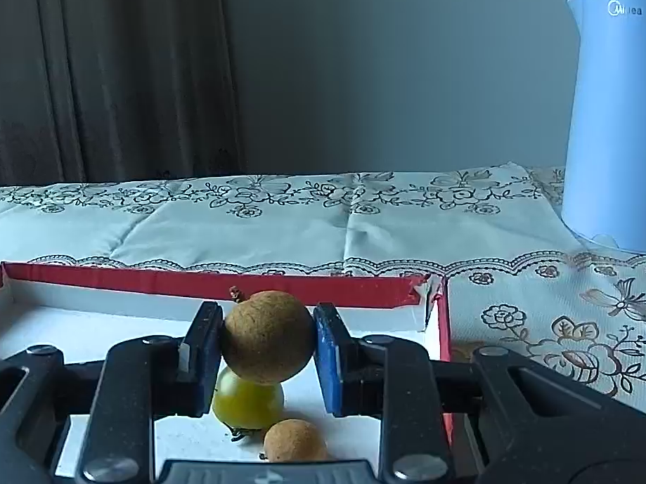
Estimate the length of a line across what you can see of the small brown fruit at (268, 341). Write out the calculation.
Physical size: about 2.4 cm
Edges: (268, 291), (268, 383)
Size in pixels = 383 - 291 = 92 px
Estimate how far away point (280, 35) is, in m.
1.256
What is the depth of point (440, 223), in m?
0.461
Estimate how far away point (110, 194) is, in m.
0.628
